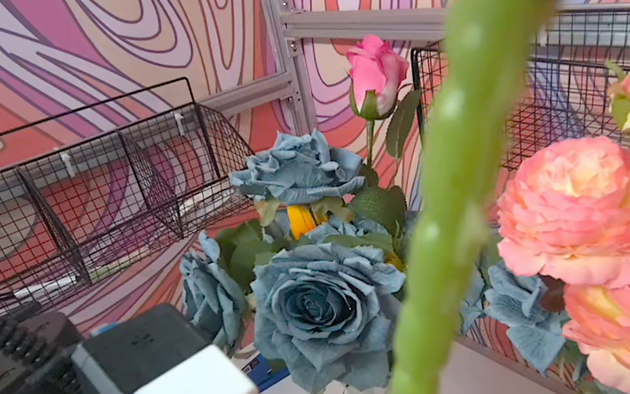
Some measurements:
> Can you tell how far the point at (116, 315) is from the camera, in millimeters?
That's 801 mm.
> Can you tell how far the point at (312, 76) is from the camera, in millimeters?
That's 870 mm.
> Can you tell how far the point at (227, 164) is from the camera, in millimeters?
That's 838 mm.
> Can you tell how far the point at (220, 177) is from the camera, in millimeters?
That's 833 mm.
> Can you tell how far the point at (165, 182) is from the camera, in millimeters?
That's 774 mm.
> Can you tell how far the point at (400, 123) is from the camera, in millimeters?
That's 420 mm.
